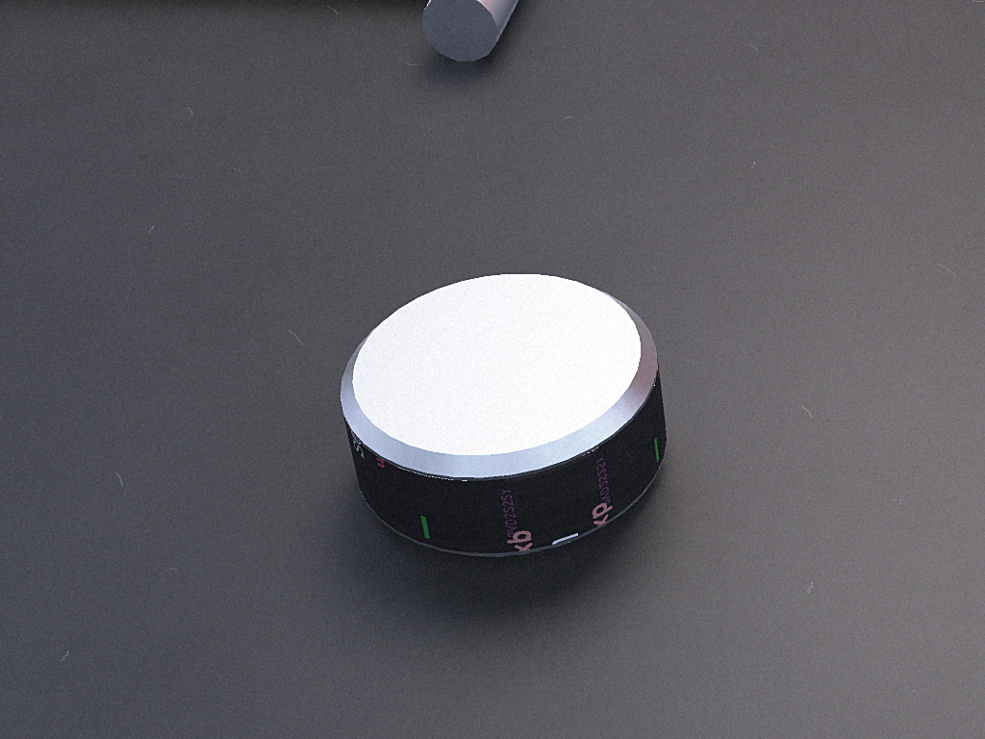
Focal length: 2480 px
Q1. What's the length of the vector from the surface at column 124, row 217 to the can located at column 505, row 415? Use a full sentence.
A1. The surface at column 124, row 217 and the can located at column 505, row 415 are 0.211 metres apart.

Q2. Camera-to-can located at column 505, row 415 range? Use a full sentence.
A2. The picture puts the can located at column 505, row 415 at a depth of 0.639 metres.

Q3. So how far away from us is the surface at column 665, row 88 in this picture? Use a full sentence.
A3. The scene depth at the surface at column 665, row 88 is 0.818 metres.

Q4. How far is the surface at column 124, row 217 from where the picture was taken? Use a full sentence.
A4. The picture puts the surface at column 124, row 217 at a depth of 0.800 metres.

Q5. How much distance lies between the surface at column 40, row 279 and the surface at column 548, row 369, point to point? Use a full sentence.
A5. The 3D distance between the surface at column 40, row 279 and the surface at column 548, row 369 comes to 0.203 metres.

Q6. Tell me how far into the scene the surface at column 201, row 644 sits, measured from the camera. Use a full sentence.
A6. From the lens, the surface at column 201, row 644 is about 0.638 metres away.

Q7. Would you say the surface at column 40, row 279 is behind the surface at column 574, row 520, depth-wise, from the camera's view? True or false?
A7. true

